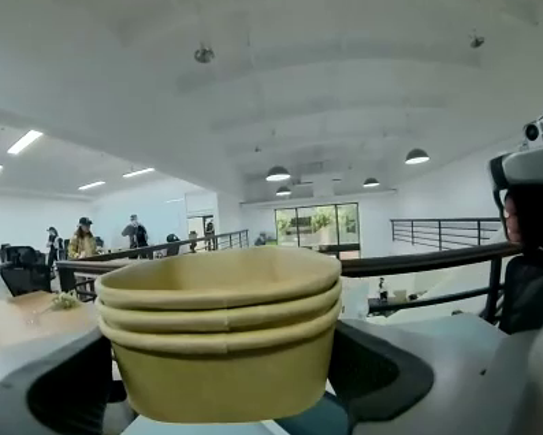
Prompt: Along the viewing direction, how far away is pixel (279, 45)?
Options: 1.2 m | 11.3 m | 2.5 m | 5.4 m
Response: 2.5 m

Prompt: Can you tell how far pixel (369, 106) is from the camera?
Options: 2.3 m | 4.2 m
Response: 4.2 m

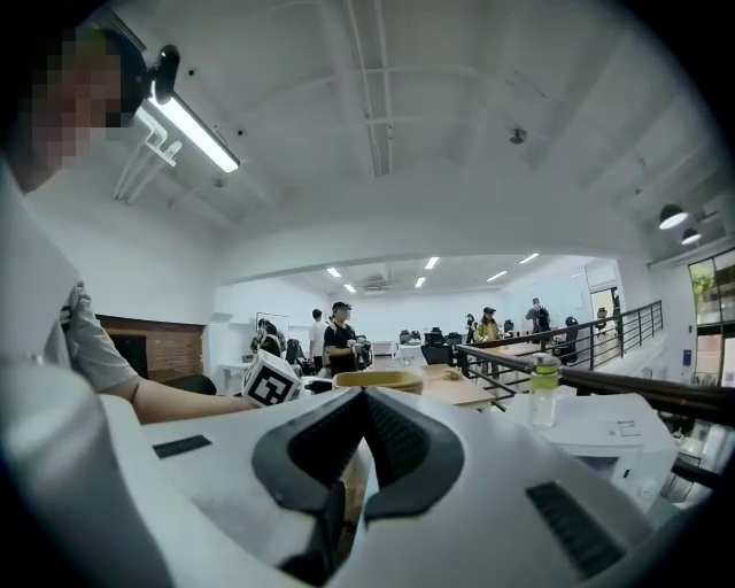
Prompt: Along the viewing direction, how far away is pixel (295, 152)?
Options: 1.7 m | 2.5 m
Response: 1.7 m

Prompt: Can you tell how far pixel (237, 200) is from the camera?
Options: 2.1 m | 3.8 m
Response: 2.1 m

